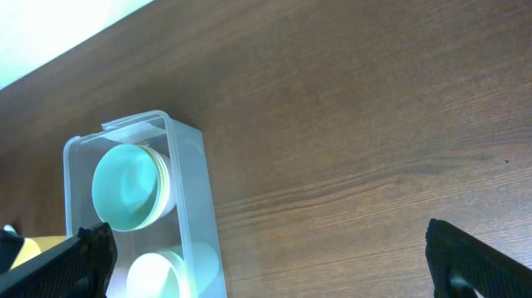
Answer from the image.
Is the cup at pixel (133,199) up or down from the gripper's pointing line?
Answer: down
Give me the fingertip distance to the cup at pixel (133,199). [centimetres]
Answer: 43.4 cm
